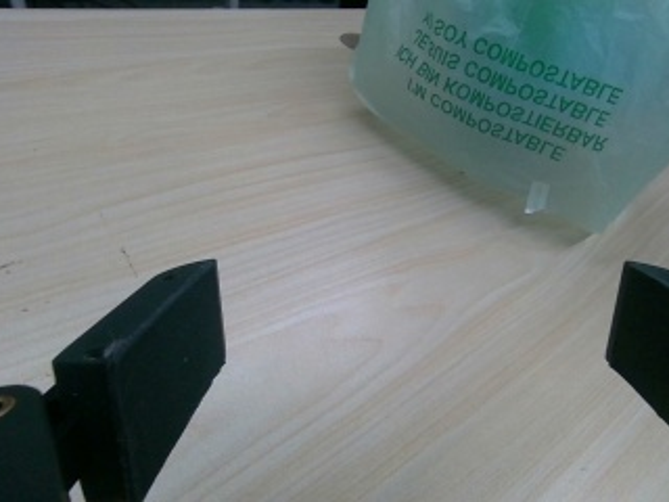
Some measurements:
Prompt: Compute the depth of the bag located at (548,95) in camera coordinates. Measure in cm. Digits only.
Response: 24

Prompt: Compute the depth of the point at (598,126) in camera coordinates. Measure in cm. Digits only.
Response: 24

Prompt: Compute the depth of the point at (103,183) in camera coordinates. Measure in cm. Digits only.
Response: 25

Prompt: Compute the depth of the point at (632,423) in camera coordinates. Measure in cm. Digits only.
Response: 20

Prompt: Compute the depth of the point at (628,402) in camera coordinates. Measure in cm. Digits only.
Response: 20

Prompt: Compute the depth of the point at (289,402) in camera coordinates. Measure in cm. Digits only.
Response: 18

